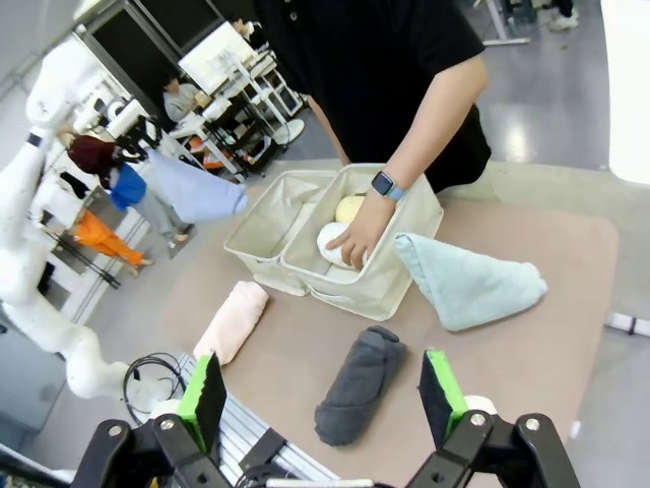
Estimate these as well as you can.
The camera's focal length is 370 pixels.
[request] The white roll seen at [333, 254] from point [570, 127], distance? Give it in cm.
[reply] Around 194 centimeters, point to point.
[request] What depth would a depth sensor at the camera report for the white roll seen at [333, 254]? Give it in cm.
[reply] 73 centimeters from the camera.
[request] What distance is there between point [123, 398] and point [603, 41]? Give it in cm.
[reply] approx 371 centimeters
[request] How far away does point [578, 273] sit from the point where this was shot? Give it in cm.
[reply] Maybe 52 centimeters.
[request] Report the depth value at point [603, 41]. Give it in cm.
[reply] I'd estimate 202 centimeters.
[request] what's the real distance point [55, 189] to point [194, 142]
Give it in cm.
[reply] It comes to 152 centimeters.
